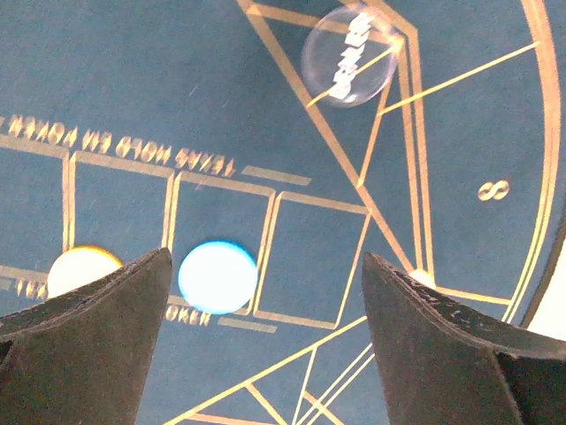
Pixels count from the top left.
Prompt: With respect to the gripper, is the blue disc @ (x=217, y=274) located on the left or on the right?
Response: Left.

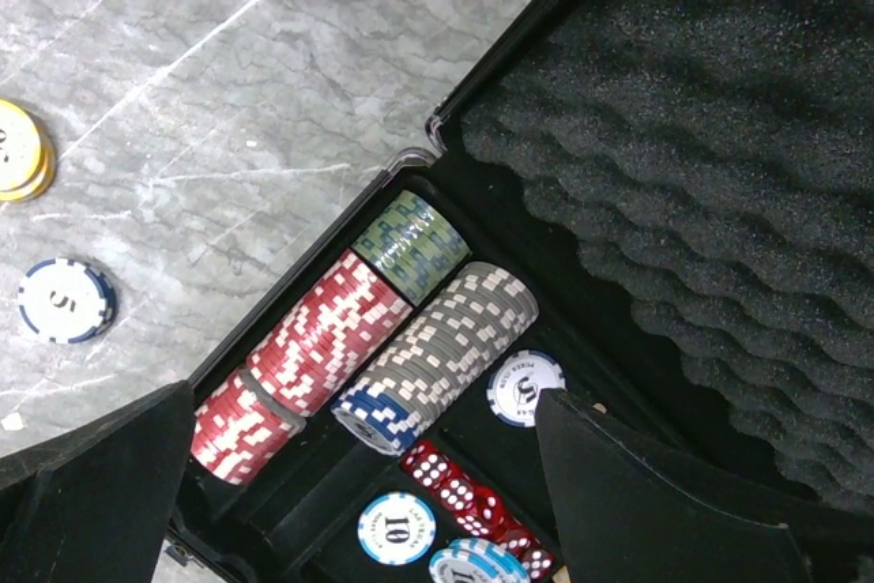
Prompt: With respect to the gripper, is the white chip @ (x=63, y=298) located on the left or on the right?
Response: Left.

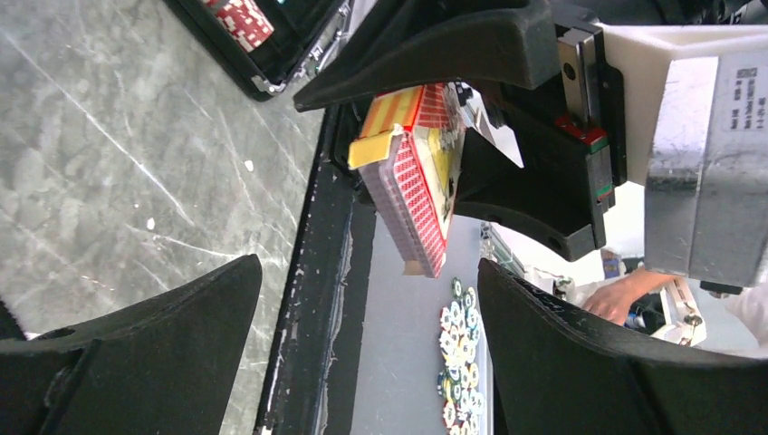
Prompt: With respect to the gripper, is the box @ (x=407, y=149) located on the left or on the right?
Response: Right.

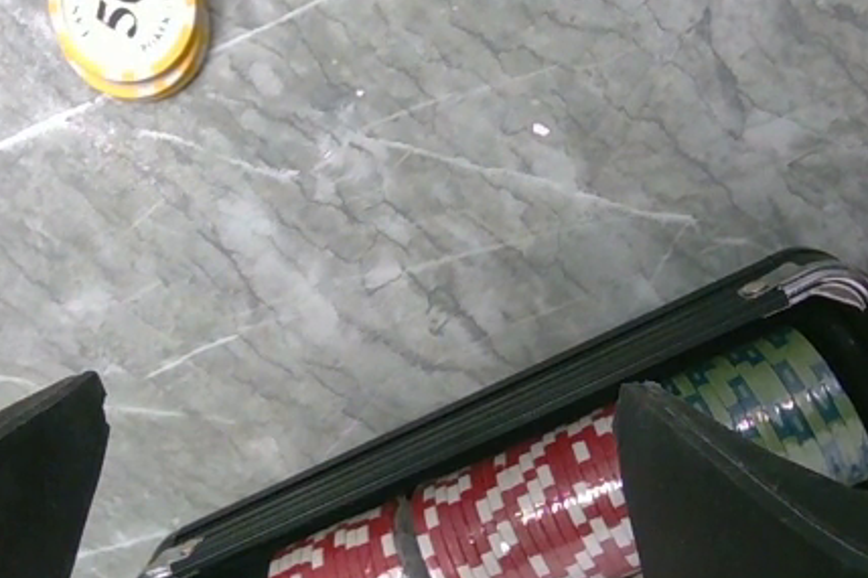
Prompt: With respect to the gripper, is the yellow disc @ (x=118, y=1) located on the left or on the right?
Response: Left.

